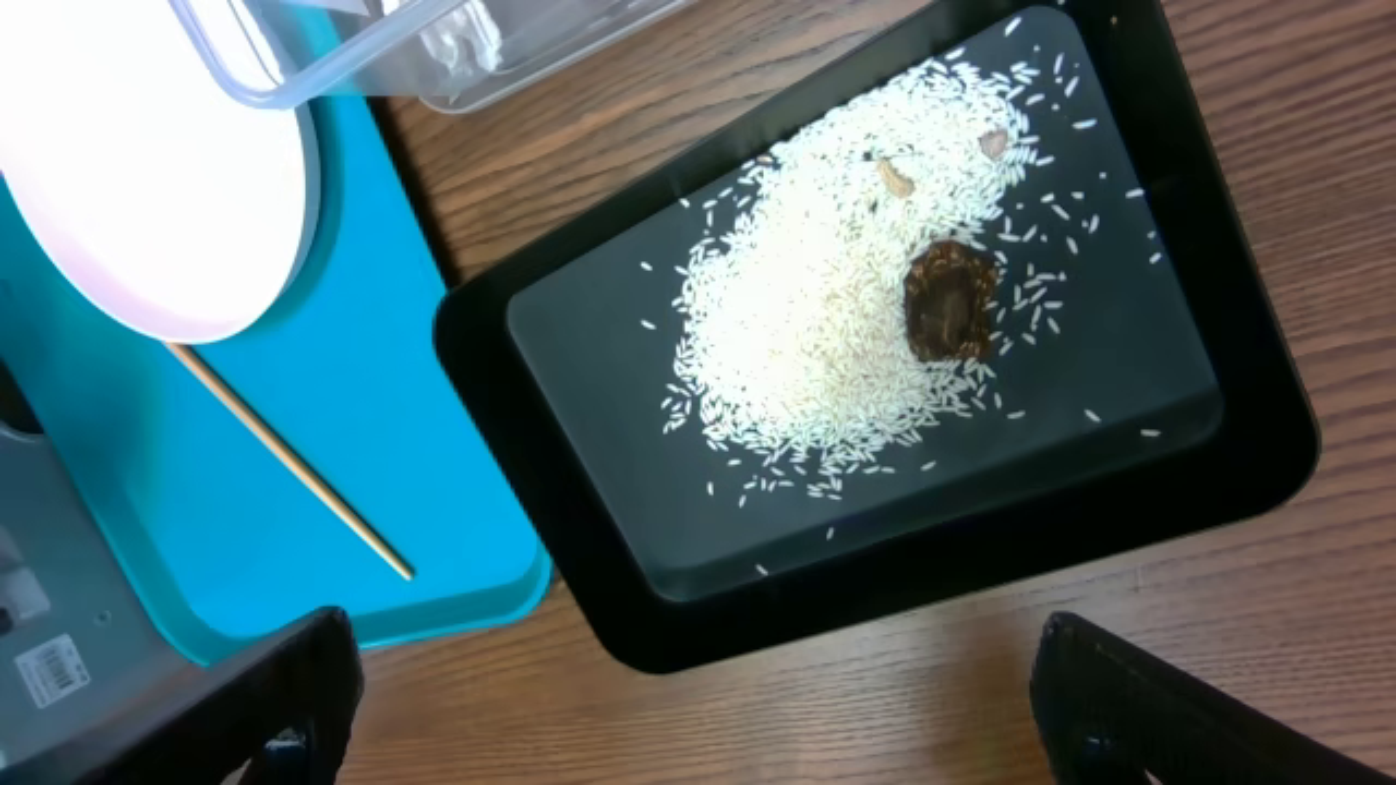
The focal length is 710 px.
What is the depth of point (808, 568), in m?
0.313
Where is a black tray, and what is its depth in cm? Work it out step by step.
Pixel: (1054, 491)
Edges: (508, 477), (1232, 208)
Span in the image = √((1232 − 508)² + (477 − 208)²) = 772 px
Real span ≈ 27.0 cm
Depth = focal length × real span / span in the image = 710 × 27.0 / 772 = 24.8 cm
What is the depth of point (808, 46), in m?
0.254
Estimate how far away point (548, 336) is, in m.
0.315
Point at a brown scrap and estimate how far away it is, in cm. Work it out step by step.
Pixel: (952, 280)
Edges: (951, 243), (951, 358)
Span in the image = 358 − 243 = 115 px
Real span ≈ 4.2 cm
Depth = focal length × real span / span in the image = 710 × 4.2 / 115 = 25.9 cm
